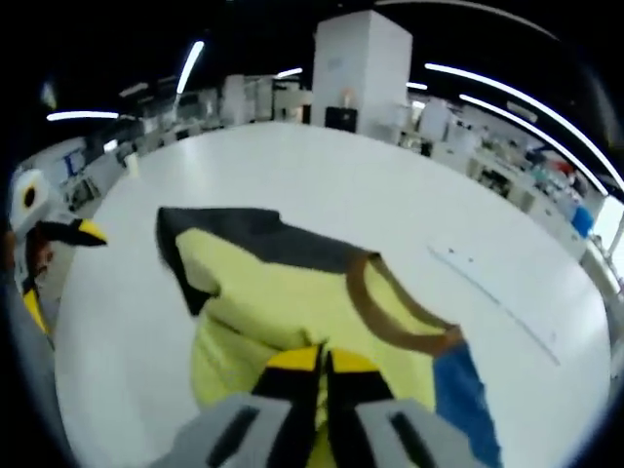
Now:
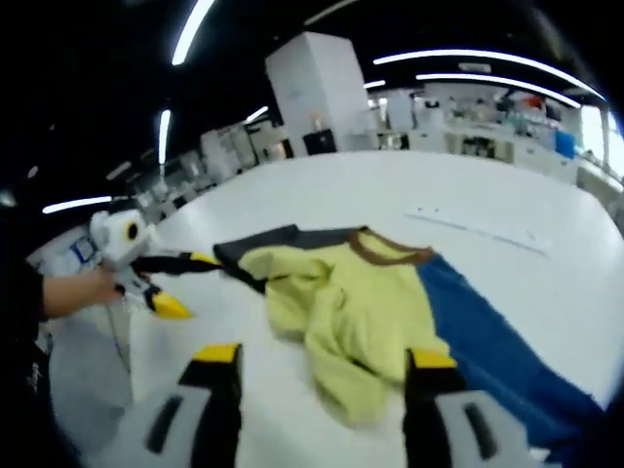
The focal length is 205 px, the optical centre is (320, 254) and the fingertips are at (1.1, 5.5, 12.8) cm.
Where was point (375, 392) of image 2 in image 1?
out of view
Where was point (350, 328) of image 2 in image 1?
out of view
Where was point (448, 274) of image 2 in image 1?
[471, 382]
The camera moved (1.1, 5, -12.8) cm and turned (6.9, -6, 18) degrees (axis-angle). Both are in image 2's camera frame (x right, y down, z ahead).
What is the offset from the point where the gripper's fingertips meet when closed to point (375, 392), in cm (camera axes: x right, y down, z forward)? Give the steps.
In image 1: out of view, so can't triangulate
Depth by eye: about 13.3 cm
Right of the camera: about 4.4 cm
Down from the camera: about 11.1 cm
From the fingertips = (right, down, depth) - fingertips = (4.4, 11.1, 13.3) - (1.1, 5.5, 12.8) = (3.3, 5.6, 0.5) cm
If I closed now, would that point be between the fingertips? no
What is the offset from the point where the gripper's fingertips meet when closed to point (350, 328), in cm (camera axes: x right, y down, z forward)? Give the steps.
In image 1: out of view, so can't triangulate
Depth by eye: about 15.8 cm
Right of the camera: about 2.5 cm
Down from the camera: about 6.0 cm
From the fingertips = (right, down, depth) - fingertips = (2.5, 6.0, 15.8) - (1.1, 5.5, 12.8) = (1.4, 0.5, 3.0) cm
If I closed now, would that point be between the fingertips? no
